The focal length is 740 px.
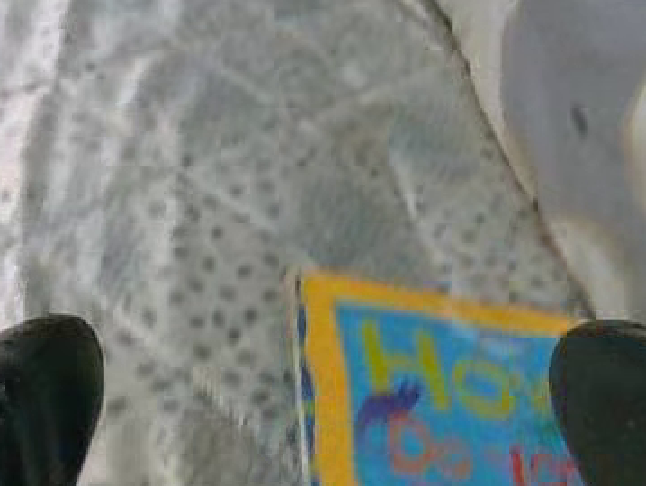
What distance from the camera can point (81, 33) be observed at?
18.33 inches

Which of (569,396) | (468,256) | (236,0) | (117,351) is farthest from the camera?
(236,0)

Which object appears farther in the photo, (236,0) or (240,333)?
(236,0)

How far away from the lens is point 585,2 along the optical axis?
0.44 meters

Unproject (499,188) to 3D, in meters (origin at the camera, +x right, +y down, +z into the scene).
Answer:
(0.111, -0.034, 0.476)

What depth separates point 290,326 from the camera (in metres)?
0.33

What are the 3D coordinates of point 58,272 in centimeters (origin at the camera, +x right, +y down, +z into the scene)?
(-11.5, 1.3, 31.3)

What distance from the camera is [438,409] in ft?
1.03

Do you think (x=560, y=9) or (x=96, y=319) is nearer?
(x=96, y=319)

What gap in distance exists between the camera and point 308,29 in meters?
0.56

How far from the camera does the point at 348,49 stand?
0.55 m

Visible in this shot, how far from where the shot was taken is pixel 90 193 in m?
0.36

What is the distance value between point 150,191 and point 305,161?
100 mm

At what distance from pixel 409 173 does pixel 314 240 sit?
0.10 metres

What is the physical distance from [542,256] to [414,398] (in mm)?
159

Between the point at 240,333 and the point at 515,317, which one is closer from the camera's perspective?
the point at 240,333

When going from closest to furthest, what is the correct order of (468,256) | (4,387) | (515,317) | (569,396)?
(4,387), (569,396), (515,317), (468,256)

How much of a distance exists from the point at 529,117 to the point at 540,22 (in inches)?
2.27

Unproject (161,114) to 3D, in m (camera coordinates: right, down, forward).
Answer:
(-0.093, -0.073, 0.422)

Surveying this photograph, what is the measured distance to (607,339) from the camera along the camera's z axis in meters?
0.09

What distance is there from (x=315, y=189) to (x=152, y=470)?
20.0 centimetres

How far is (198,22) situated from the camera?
518 millimetres

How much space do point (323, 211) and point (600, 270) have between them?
5.80 inches
